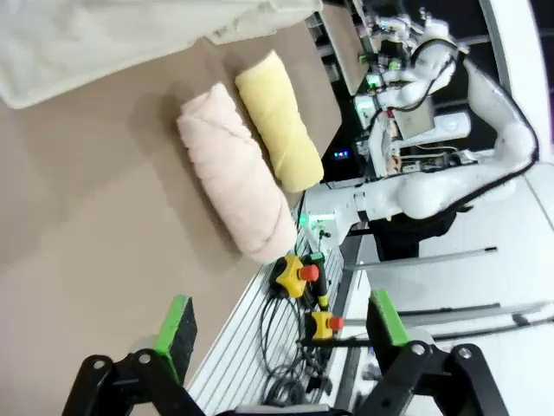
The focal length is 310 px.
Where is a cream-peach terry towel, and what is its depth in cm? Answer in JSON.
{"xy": [243, 191], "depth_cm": 34.1}
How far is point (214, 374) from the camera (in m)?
0.513
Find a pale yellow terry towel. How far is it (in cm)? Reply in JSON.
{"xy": [266, 91], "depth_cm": 43.6}
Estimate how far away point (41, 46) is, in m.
0.138
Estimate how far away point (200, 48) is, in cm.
39.2
